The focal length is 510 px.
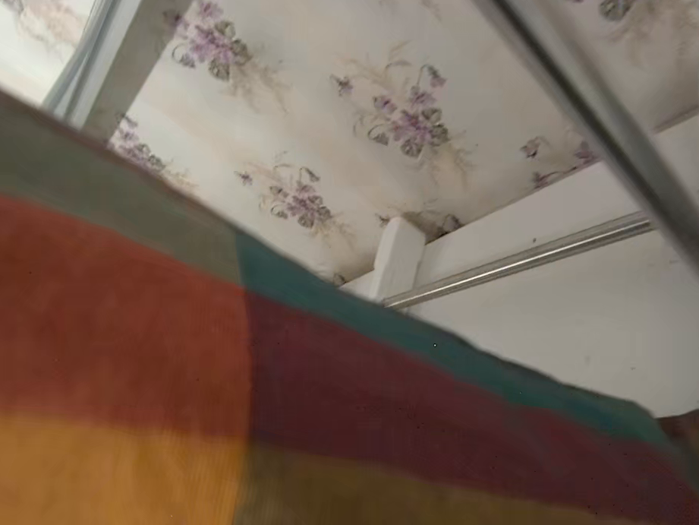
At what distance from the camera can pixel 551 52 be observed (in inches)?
6.99

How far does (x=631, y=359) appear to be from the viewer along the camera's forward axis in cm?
33.3

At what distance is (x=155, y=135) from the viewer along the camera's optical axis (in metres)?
0.66

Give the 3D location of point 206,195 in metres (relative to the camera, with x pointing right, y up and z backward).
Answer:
(-0.184, 0.081, -0.721)

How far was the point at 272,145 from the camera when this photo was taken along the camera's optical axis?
618 mm

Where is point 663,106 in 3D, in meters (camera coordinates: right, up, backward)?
(0.280, 0.128, -0.431)

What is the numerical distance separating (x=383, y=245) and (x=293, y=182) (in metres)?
0.14

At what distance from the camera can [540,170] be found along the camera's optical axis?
525 mm

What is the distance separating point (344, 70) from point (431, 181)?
14.8 cm

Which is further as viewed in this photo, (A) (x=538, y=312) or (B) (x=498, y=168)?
(B) (x=498, y=168)

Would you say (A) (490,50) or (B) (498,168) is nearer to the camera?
(A) (490,50)

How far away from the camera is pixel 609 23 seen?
402mm

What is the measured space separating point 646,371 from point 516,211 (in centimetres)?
23.8

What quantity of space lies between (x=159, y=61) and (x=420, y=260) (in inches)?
13.54

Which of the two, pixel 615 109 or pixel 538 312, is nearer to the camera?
pixel 615 109

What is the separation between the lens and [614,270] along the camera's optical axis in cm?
38.1

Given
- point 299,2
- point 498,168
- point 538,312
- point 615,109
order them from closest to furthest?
point 615,109 < point 538,312 < point 299,2 < point 498,168

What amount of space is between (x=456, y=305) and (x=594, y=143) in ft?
1.07

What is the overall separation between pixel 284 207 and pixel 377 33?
0.906 ft

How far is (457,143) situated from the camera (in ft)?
1.75

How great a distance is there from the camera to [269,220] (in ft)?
2.38

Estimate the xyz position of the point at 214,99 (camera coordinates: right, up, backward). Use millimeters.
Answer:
(-141, 162, -591)

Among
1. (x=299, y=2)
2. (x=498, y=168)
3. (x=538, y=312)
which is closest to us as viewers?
(x=538, y=312)
